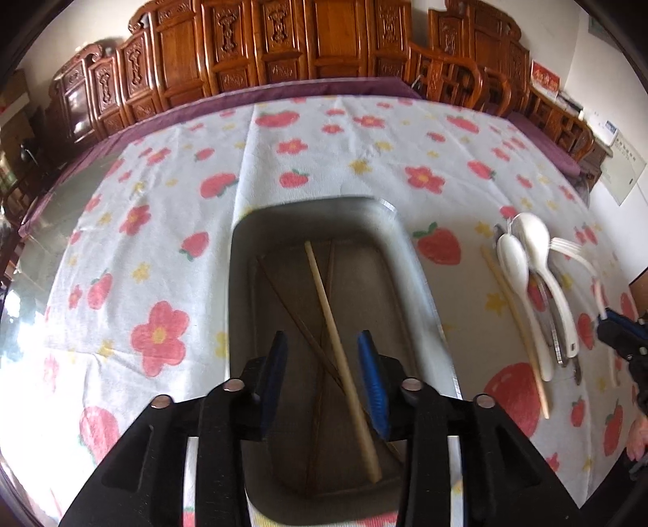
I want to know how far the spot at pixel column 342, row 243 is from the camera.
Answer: 223 millimetres
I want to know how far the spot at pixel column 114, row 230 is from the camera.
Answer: 254 millimetres
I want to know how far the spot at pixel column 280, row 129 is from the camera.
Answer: 352 millimetres
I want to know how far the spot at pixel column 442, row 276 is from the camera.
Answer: 211 millimetres
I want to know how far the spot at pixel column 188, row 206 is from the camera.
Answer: 265 millimetres
